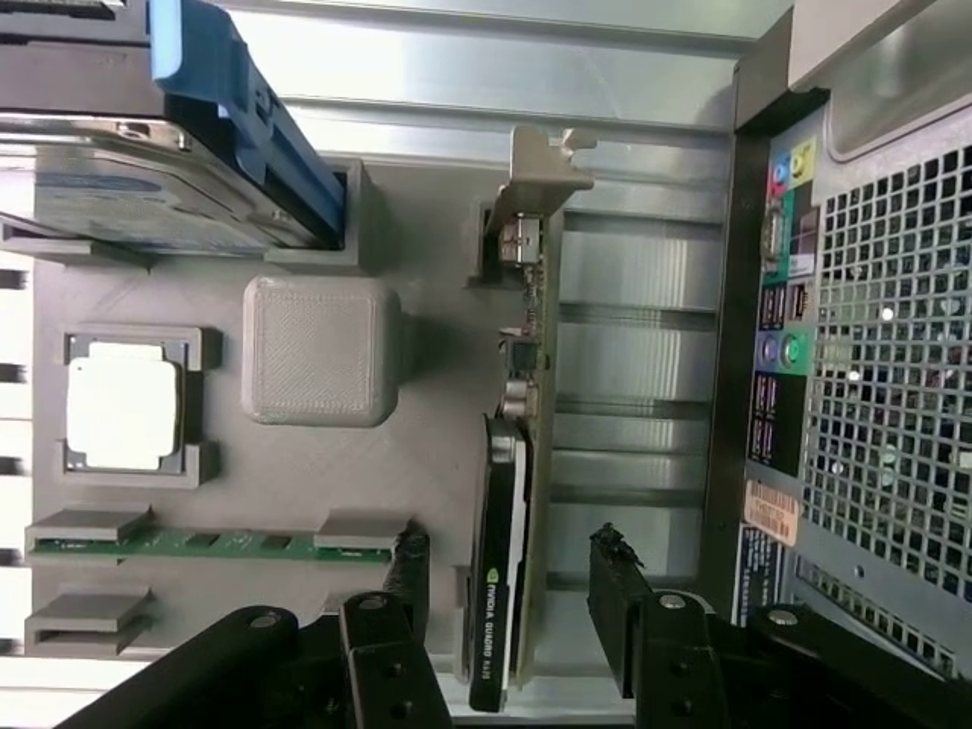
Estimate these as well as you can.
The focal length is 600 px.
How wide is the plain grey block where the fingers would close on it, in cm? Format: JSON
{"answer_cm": 2.9}
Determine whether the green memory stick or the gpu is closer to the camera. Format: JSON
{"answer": "gpu"}
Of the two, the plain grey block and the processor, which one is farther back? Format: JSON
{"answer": "processor"}
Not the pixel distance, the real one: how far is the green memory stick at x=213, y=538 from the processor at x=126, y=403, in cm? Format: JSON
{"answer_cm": 6.3}
